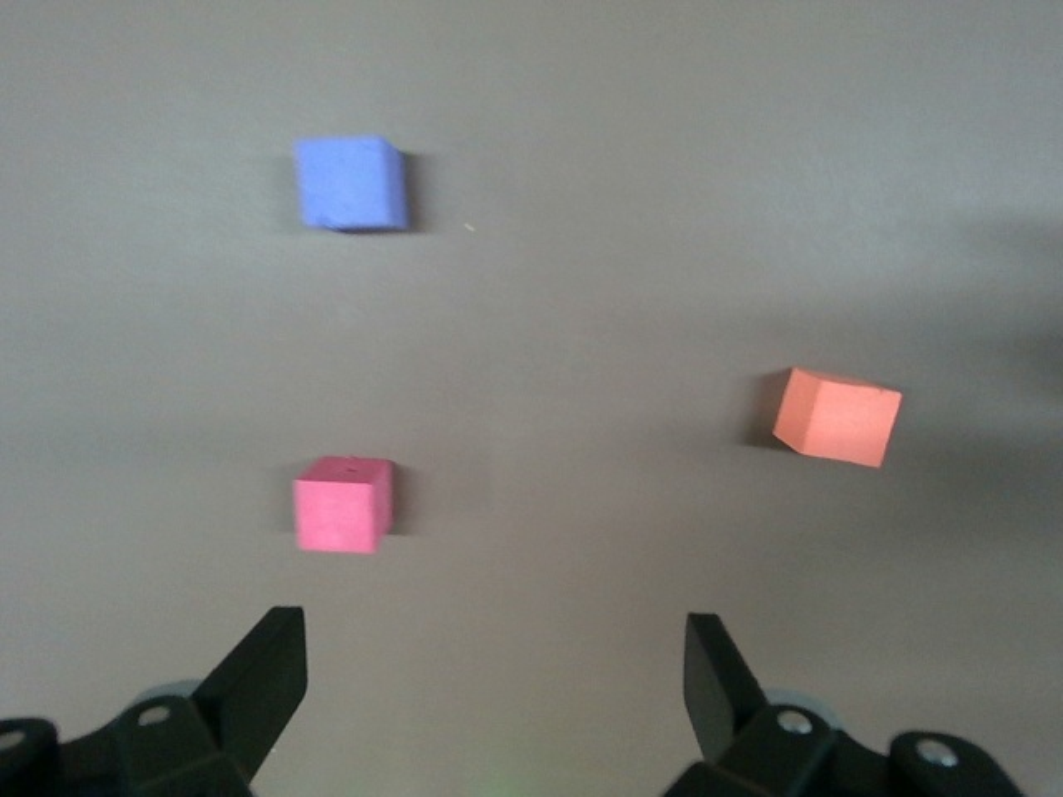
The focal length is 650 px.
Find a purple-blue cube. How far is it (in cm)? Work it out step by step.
Location: (349, 178)
Opposite edges: (350, 137), (353, 231)
Apparent size = sqrt((353 - 350)^2 + (231 - 137)^2) = 94 px
Real size: about 6.3 cm
Distance from the camera = focal length * real size / apparent size = 650 * 6.3 / 94 = 43.6 cm
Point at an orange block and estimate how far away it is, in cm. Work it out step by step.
Location: (836, 417)
Opposite edges: (826, 457), (844, 381)
Apparent size = sqrt((844 - 826)^2 + (457 - 381)^2) = 78 px
Real size: about 5.9 cm
Distance from the camera = focal length * real size / apparent size = 650 * 5.9 / 78 = 49.2 cm
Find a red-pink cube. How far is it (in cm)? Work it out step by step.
Location: (344, 502)
Opposite edges: (294, 503), (392, 506)
Apparent size = sqrt((392 - 294)^2 + (506 - 503)^2) = 98 px
Real size: about 8.0 cm
Distance from the camera = focal length * real size / apparent size = 650 * 8.0 / 98 = 53.1 cm
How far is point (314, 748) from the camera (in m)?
0.626
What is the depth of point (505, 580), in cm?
57.9
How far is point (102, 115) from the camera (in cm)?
49.1
